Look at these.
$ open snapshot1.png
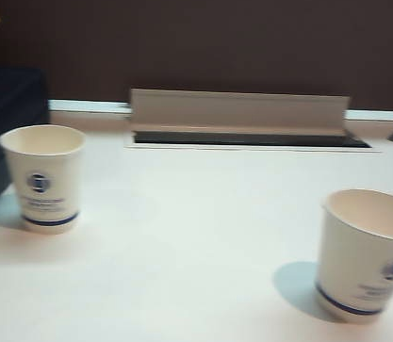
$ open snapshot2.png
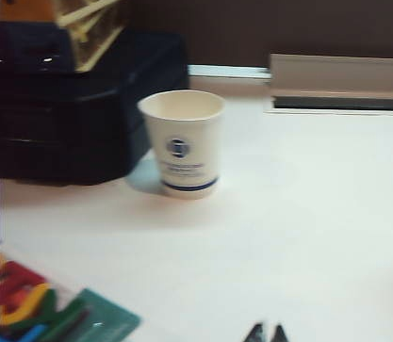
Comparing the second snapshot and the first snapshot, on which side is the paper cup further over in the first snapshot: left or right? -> left
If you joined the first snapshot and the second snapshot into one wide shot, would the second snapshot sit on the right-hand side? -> no
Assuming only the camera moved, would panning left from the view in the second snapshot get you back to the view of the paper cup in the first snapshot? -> no
